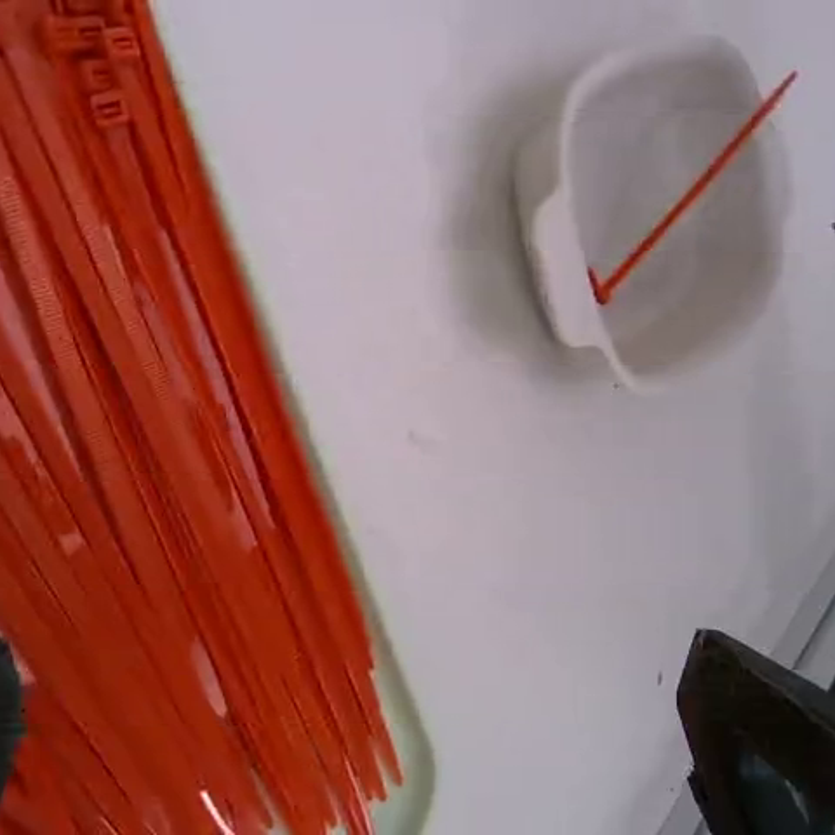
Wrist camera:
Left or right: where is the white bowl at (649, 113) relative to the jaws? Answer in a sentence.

To center on the white bowl, the arm must translate right.

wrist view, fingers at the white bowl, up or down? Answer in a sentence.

Going by the hand-eye camera, the hand must shift toward the white bowl up.

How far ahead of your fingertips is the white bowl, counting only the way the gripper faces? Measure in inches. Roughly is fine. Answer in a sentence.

The along-axis distance from the fingertips to the white bowl works out to 13 inches.

